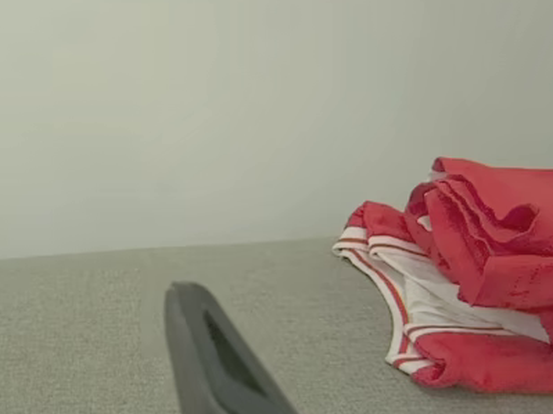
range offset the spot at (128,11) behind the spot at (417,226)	139 millimeters
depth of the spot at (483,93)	679 millimeters
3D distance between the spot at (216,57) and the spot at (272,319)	298 millimeters
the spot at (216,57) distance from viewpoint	615 millimeters
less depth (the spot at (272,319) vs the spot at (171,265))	The spot at (272,319)
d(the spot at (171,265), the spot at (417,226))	151 millimeters
